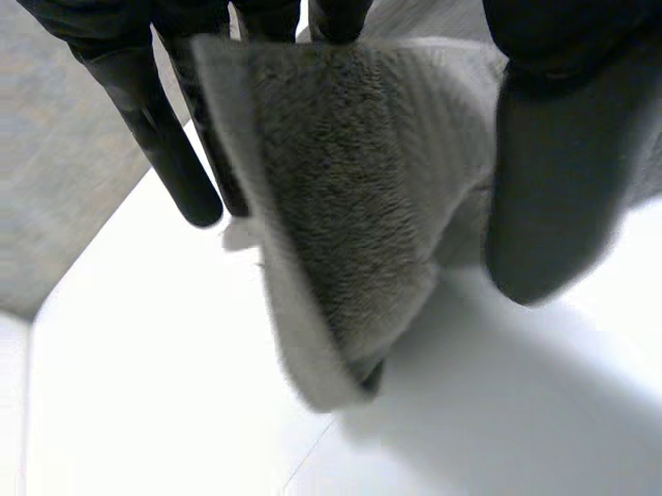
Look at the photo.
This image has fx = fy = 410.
what is distance of point (16, 376) to the camera
A) 221 millimetres B) 466 millimetres
B
Work out how far point (154, 177) is from the camera's viewpoint.
A) 576 millimetres B) 1269 millimetres C) 855 millimetres D) 1884 millimetres
A
Estimate the real-world distance between point (57, 197) and point (28, 259).
A) 97 millimetres B) 178 millimetres C) 326 millimetres D) 53 millimetres
A
Camera distance of point (28, 259)?
A) 249 millimetres B) 375 millimetres C) 849 millimetres D) 564 millimetres
D
What's the depth of point (125, 242) in this frame?
A) 500 millimetres B) 267 millimetres
A
Can you estimate how far point (9, 288) is from point (16, 376)?
A) 75 millimetres B) 159 millimetres C) 35 millimetres D) 336 millimetres
B
Estimate depth: point (30, 80).
A) 502 millimetres B) 171 millimetres C) 293 millimetres D) 860 millimetres
A
